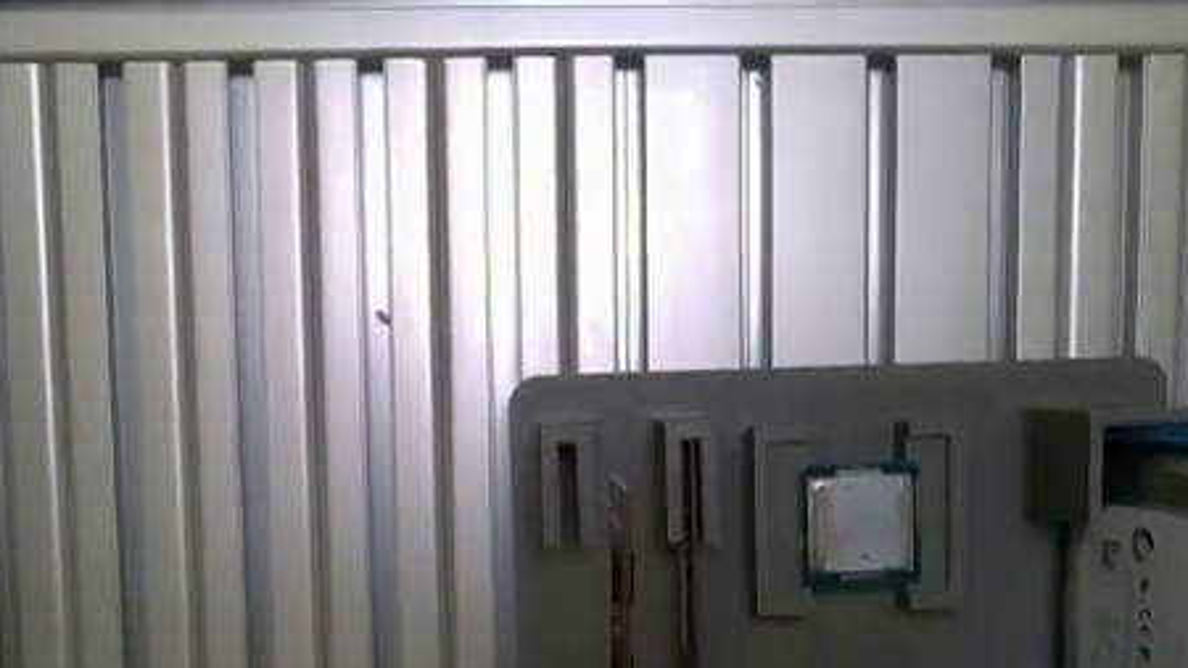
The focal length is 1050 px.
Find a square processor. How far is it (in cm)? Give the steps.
Pixel: (861, 505)
Endpoints: (857, 467), (862, 583)
Size in pixels = sqrt((862 - 857)^2 + (583 - 467)^2) = 116 px
True size: about 3.5 cm
Distance from the camera = focal length * true size / size in pixels = 1050 * 3.5 / 116 = 31.7 cm
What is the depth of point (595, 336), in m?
0.323
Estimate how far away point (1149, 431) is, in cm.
27.9
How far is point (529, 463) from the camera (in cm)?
31.8
